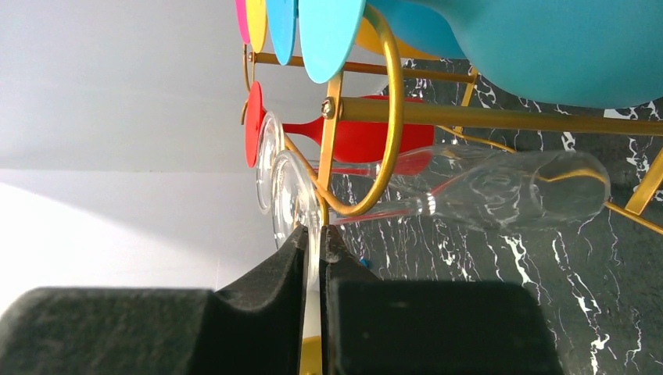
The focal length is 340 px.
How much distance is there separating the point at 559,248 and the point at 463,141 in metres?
0.20

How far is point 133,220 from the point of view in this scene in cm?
95.5

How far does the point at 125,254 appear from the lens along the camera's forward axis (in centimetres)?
92.0

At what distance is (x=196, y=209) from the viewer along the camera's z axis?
1.03 m

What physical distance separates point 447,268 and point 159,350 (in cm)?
57.7

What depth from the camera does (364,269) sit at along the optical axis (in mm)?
91

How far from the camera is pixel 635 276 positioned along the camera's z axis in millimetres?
317

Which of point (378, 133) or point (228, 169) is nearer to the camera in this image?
point (378, 133)

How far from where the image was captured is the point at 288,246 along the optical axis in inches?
4.43

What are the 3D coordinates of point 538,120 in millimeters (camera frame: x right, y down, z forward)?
(115, -39, 188)

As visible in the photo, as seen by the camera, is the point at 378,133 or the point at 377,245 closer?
the point at 378,133

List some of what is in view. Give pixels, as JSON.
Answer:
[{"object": "clear wine glass", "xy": [500, 187]}]

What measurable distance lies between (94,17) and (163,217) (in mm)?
598

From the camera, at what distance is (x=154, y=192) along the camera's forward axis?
1001mm

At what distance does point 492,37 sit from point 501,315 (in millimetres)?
139

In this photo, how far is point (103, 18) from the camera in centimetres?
51.8

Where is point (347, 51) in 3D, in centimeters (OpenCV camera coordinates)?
(0.5, -4.3, 10.5)
